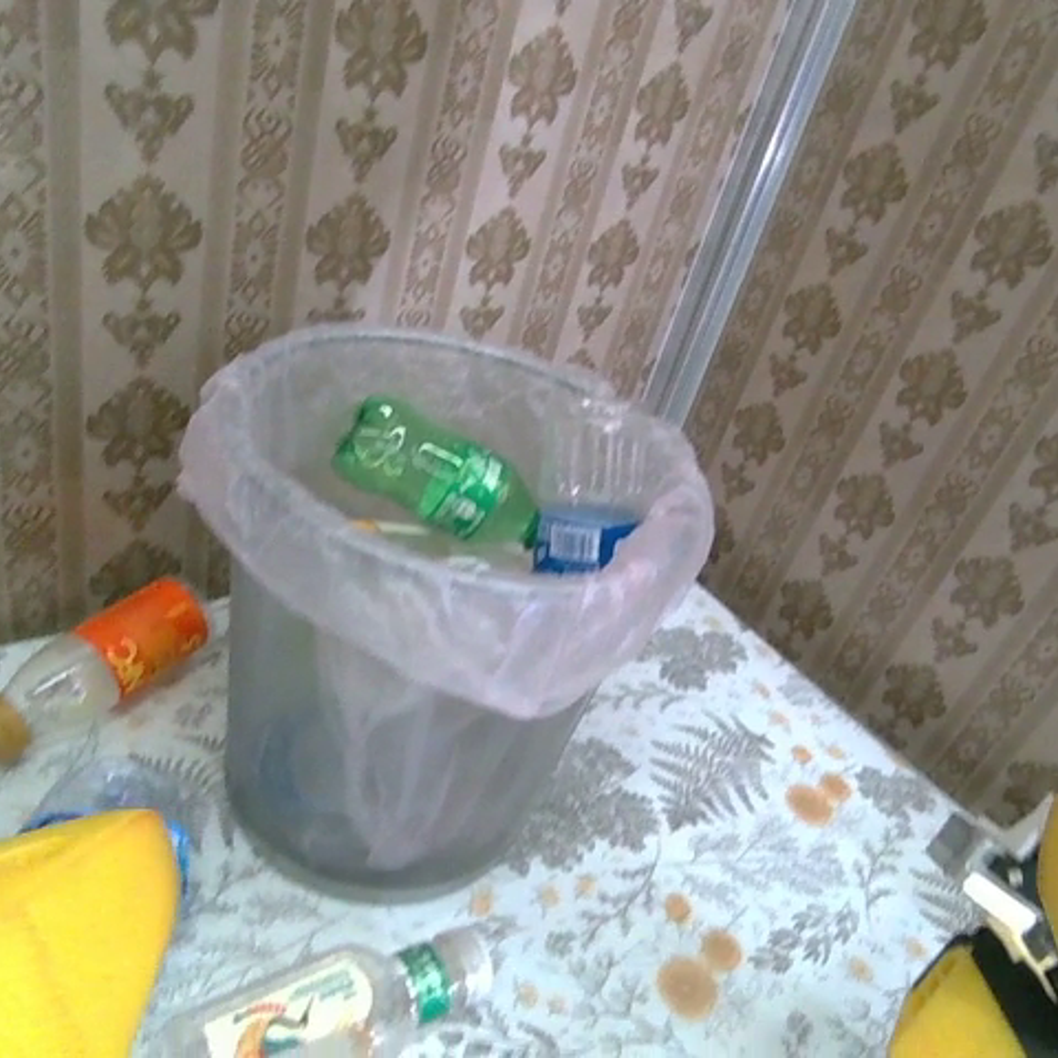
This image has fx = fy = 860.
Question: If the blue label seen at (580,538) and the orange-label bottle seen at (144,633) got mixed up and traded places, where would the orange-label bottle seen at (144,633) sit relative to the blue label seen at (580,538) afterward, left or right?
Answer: right

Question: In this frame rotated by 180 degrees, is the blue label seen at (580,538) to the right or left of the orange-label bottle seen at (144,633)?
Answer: left

